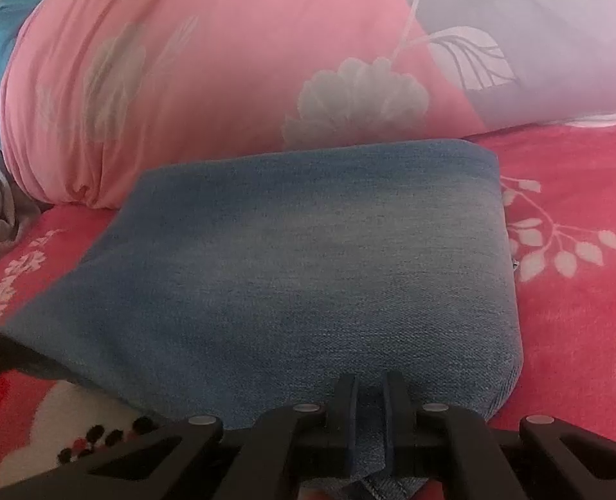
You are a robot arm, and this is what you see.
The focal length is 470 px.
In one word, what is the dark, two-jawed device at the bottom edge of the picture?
Gripper.
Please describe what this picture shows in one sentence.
A folded piece of faded blue denim clothing lies on a red floral-patterned cover, with a pink and grey floral-patterned furnishing behind it and the dark jaws of a gripper in the foreground.
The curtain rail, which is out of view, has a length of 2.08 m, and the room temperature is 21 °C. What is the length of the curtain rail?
The curtain rail is 2.08 m long.
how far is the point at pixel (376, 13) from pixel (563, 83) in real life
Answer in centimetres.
13.7 cm
